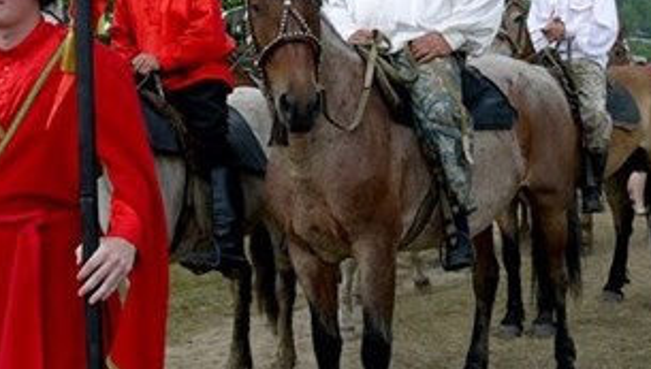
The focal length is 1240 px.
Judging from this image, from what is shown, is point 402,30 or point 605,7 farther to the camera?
point 605,7

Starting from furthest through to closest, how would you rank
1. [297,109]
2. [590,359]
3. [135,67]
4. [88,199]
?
[590,359] > [135,67] > [297,109] > [88,199]

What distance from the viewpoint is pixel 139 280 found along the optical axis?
3630 millimetres

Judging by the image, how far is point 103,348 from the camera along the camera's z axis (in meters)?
3.54

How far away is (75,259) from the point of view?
12.3ft

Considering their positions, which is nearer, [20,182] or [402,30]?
[20,182]

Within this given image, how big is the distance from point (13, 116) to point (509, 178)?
12.8 feet

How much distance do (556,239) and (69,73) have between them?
452cm

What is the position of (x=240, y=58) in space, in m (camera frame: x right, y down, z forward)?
(-0.63, -0.93, 9.14)

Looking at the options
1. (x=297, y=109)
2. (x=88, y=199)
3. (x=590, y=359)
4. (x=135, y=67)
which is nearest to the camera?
(x=88, y=199)

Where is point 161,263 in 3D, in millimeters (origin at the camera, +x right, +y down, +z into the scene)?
(-491, 236, 3696)

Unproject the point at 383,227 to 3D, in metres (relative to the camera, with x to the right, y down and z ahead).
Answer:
(0.27, 0.20, 5.83)

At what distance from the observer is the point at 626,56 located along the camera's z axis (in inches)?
432

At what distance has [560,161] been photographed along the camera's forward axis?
7545 mm

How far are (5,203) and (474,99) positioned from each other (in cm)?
350

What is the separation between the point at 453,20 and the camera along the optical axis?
21.4ft

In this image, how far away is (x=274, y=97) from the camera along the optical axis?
5404 millimetres

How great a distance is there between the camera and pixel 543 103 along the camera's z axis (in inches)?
297

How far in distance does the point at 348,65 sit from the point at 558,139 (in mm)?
2217

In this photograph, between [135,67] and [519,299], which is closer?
[135,67]

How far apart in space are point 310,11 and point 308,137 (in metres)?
0.60

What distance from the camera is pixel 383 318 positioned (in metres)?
5.82

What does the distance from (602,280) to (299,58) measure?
7.06 meters
